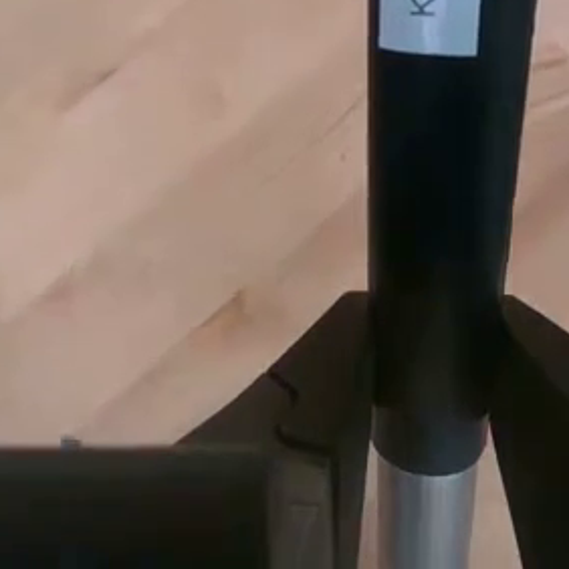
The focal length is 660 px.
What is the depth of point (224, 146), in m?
0.24
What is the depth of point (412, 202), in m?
0.08
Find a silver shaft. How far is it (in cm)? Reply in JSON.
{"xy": [426, 501], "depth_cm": 10.4}
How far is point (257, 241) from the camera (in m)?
0.24
